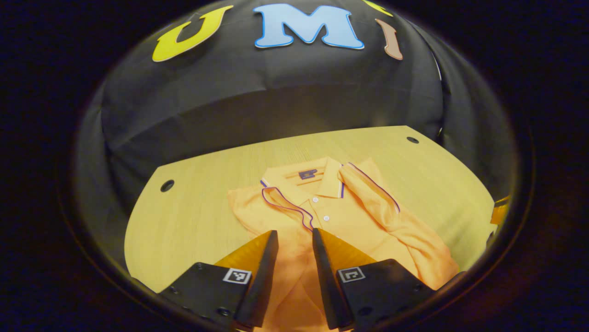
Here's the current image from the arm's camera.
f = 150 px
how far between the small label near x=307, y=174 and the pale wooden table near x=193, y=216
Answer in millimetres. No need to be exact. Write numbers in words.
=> two hundred eighty-nine millimetres
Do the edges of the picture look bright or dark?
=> Dark, almost black
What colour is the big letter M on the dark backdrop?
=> Light blue
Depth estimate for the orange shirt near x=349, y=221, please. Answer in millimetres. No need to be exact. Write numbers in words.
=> two hundred twenty-one millimetres
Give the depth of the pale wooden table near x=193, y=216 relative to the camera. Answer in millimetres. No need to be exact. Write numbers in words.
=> two hundred fifty-seven millimetres
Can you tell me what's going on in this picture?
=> A two-fingered gripper is held over an orange collared shirt lying on a pale wooden table, with colourful letters on a dark backdrop behind it.
